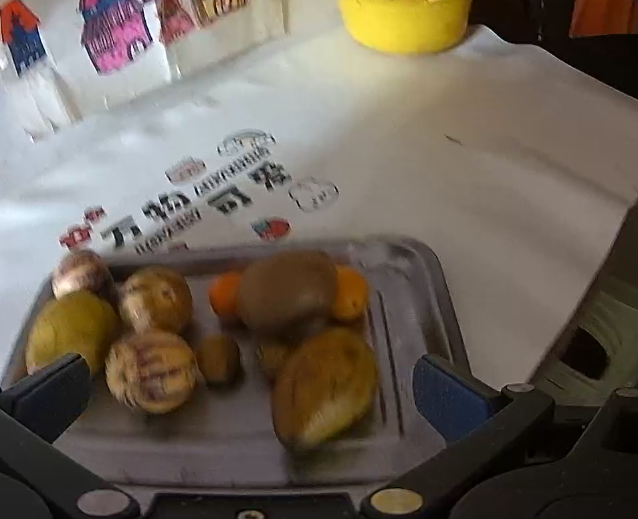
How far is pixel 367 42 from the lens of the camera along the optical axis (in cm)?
61.0

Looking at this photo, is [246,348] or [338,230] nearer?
[246,348]

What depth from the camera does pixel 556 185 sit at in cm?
41.7

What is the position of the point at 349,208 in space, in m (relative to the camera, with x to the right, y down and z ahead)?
(0.026, -0.043, 0.422)

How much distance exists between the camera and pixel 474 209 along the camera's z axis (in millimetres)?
408

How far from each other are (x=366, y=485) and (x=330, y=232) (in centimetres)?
21.0

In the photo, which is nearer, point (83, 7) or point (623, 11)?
point (83, 7)

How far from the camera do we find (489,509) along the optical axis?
0.055 metres

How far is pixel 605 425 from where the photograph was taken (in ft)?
0.246

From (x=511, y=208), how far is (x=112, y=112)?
0.432 meters

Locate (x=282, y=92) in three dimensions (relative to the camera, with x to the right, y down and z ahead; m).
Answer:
(-0.040, -0.196, 0.567)

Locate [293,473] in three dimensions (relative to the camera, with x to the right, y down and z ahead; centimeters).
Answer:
(-1.1, 11.9, 26.1)

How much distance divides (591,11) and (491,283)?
0.818 metres

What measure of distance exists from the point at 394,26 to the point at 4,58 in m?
0.446

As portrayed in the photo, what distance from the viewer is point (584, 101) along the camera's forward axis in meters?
0.521

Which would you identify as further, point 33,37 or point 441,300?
point 33,37

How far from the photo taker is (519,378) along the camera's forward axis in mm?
299

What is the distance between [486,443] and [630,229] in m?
0.401

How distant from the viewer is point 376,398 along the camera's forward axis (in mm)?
292

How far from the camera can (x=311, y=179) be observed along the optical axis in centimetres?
45.3

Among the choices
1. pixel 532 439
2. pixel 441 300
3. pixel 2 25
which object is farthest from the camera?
pixel 2 25

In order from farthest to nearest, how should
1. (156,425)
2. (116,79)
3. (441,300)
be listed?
(116,79) > (441,300) > (156,425)

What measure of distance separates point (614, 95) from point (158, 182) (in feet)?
1.827
